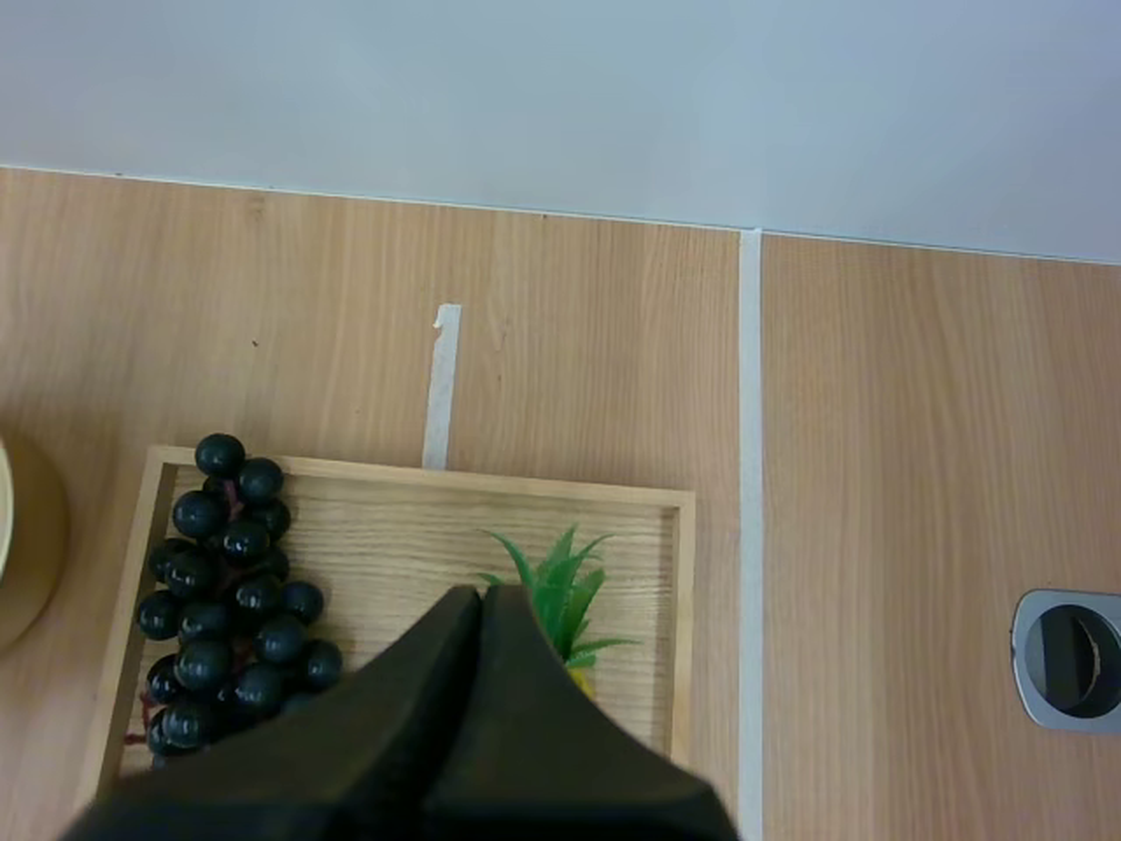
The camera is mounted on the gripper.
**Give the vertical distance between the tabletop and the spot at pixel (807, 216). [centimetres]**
Its height is 1.7 cm.

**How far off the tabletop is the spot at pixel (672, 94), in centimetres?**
It's 10.4 cm up.

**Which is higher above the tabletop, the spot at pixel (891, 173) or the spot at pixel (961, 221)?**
It's the spot at pixel (891, 173).

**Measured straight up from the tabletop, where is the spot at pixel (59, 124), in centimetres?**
Its height is 4.3 cm.

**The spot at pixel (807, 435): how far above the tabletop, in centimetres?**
It's 0.0 cm up.

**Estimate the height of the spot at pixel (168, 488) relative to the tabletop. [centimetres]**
It's 1.7 cm up.

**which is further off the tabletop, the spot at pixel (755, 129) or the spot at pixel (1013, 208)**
The spot at pixel (755, 129) is higher.

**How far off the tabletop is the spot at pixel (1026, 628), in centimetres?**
Its height is 0.0 cm.

